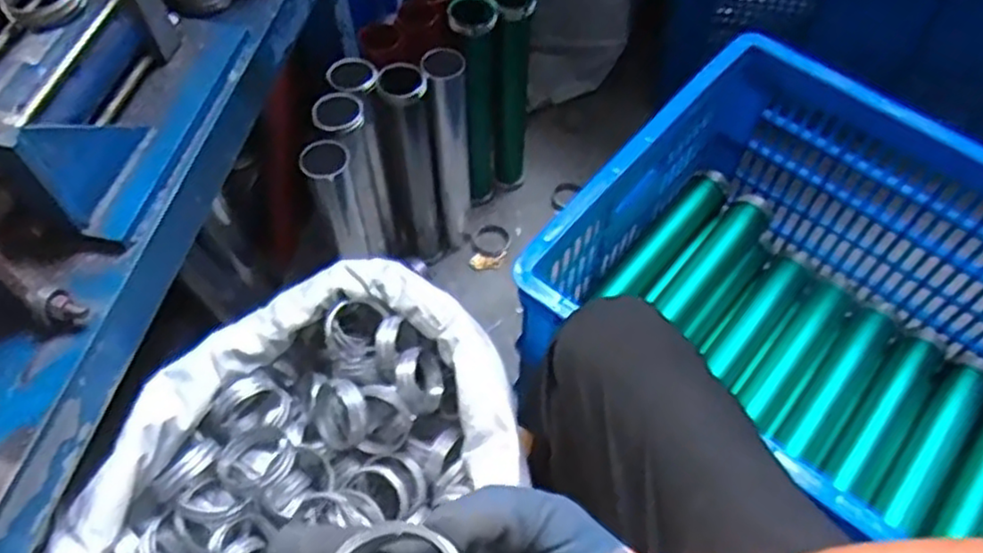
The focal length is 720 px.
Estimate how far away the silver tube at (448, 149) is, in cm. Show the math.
Edges: (444, 47), (450, 247)
Actual size ≈ 27.5 cm
Size in the image = √((450 - 444)² + (247 - 47)²) = 200 px
Distance from the camera = focal length · actual size / size in the image = 720 · 27.5 / 200 = 99.0 cm
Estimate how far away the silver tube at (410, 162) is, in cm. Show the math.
Edges: (403, 62), (423, 260)
Actual size ≈ 27.5 cm
Size in the image = √((423 - 403)² + (260 - 62)²) = 199 px
Distance from the camera = focal length · actual size / size in the image = 720 · 27.5 / 199 = 99.5 cm
